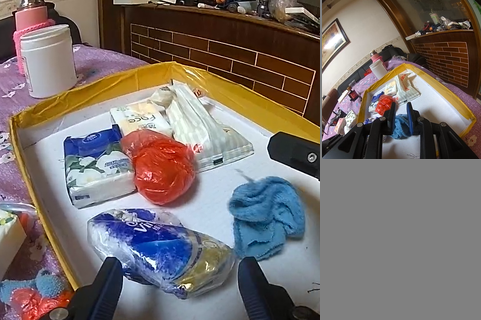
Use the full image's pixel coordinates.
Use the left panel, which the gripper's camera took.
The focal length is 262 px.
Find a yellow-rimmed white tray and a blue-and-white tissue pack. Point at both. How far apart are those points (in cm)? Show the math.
Yellow-rimmed white tray: at (46, 112), depth ≈ 25.4 cm
Blue-and-white tissue pack: at (160, 252), depth ≈ 13.2 cm
Difference across the image ≈ 18.5 cm
Depth difference = 25.4 - 13.2 = 12.2 cm
Distance = √(difference across the image² + depth difference²) = √(18.5² + 12.2²) = 22.2 cm
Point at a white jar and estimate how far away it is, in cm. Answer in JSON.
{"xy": [50, 61], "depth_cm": 31.9}
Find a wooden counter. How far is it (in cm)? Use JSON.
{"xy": [246, 48], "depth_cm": 77.5}
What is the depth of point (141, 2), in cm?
101.0
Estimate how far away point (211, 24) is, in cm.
80.6
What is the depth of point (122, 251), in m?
0.136
